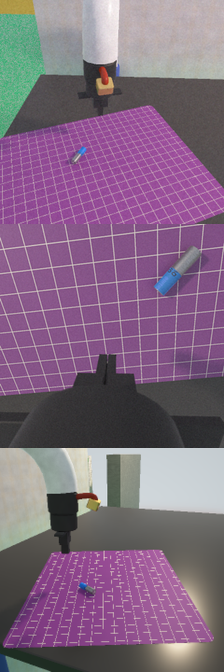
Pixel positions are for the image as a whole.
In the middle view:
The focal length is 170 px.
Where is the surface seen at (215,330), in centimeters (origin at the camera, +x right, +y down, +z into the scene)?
(12.4, -0.7, 20.4)

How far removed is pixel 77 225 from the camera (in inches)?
6.35

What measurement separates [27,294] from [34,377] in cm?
11.2

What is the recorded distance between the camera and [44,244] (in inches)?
6.60

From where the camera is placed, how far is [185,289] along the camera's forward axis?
0.185 meters

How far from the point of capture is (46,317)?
0.198 meters

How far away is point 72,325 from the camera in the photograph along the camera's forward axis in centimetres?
20.1

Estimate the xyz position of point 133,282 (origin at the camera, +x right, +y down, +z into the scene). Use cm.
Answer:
(2.3, -5.8, 18.2)

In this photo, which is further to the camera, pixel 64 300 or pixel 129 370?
pixel 129 370

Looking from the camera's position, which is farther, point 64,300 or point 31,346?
point 31,346

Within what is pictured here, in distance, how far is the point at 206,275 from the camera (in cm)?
17.9

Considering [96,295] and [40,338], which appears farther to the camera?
[40,338]

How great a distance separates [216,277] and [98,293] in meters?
0.127

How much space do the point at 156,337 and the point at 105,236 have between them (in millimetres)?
124

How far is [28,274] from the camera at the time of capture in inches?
7.04

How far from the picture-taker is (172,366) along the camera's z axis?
0.736ft

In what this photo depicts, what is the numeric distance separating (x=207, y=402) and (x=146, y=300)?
18.2 centimetres
